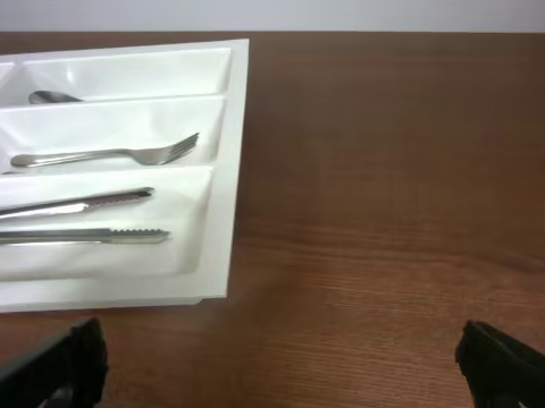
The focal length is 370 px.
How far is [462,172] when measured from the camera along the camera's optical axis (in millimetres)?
324

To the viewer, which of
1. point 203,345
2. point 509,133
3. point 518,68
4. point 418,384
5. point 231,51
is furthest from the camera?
point 518,68

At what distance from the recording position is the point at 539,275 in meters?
0.249

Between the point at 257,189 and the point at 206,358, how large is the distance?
149 mm

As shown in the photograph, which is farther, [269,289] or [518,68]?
[518,68]

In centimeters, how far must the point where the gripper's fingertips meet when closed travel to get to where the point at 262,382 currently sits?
13.7

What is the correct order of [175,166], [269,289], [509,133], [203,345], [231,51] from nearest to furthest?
[203,345]
[269,289]
[175,166]
[509,133]
[231,51]

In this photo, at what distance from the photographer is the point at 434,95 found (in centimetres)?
41.5

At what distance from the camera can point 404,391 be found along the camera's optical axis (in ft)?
0.671

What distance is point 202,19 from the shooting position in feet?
1.879

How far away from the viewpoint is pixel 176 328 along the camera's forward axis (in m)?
0.241

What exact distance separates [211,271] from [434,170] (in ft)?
0.738

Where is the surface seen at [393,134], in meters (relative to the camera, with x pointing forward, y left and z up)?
(0.369, -0.123, 0.071)

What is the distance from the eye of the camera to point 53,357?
0.246 feet

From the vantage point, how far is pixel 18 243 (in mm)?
300

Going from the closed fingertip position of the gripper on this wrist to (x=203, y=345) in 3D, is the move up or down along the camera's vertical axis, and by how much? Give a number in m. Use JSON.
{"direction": "down", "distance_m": 0.054}

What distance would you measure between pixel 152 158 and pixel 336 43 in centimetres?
32.7

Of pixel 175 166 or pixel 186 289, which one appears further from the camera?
pixel 175 166

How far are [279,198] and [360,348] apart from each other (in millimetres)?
139

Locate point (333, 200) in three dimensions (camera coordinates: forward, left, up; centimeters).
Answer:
(31.0, -5.2, 0.3)

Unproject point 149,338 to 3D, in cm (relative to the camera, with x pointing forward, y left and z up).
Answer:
(23.7, 7.9, -8.6)

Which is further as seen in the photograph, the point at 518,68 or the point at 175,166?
the point at 518,68

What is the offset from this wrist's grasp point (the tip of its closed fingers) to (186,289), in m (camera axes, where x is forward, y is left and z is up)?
(0.115, 0.051, -0.014)

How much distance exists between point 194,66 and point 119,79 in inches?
3.64

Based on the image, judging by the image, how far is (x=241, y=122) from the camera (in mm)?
312

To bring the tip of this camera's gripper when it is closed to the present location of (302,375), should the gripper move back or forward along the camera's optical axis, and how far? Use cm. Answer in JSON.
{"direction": "forward", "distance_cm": 11.9}

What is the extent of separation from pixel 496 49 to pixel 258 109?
344 millimetres
